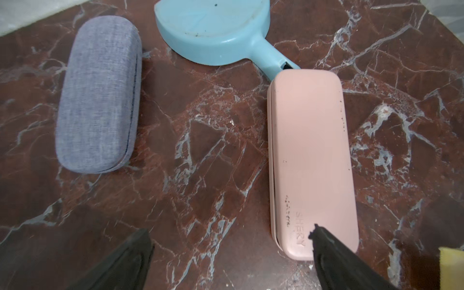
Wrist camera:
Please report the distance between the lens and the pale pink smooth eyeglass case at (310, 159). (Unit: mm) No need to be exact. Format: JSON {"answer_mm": 147}
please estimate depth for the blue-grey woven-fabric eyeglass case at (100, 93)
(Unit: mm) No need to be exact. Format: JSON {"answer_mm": 150}
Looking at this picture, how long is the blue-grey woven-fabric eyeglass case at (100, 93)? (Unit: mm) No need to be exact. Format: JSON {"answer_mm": 156}
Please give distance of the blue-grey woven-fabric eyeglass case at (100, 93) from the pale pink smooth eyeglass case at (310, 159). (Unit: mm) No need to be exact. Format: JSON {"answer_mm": 200}
